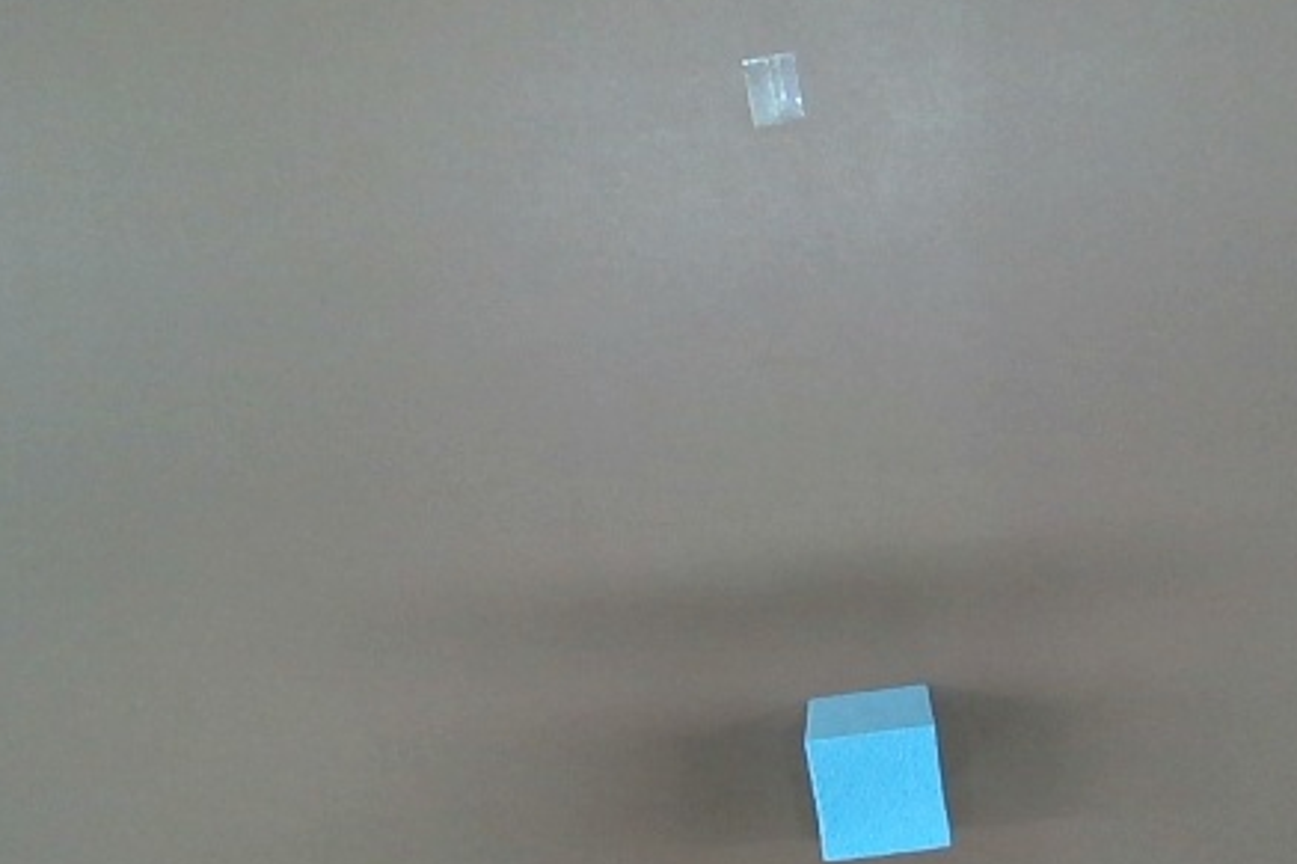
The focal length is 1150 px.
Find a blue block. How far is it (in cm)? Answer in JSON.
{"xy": [880, 776], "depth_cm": 52.0}
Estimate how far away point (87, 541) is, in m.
0.565
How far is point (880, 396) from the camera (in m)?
0.545
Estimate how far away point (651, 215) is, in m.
0.531
